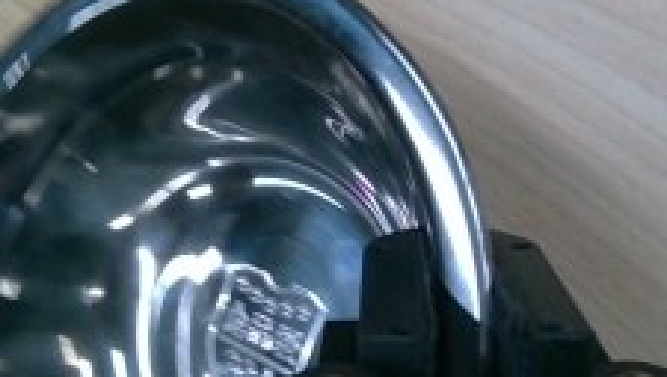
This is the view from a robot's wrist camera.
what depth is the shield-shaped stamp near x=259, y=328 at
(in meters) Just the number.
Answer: 0.163
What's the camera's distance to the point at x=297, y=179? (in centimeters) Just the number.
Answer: 16.1
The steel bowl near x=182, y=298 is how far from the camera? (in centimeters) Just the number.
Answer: 17.0
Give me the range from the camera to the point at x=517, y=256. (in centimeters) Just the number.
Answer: 9.3
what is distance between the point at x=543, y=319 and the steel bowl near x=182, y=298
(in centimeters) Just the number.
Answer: 11.7
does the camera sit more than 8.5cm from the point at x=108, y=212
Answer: Yes.
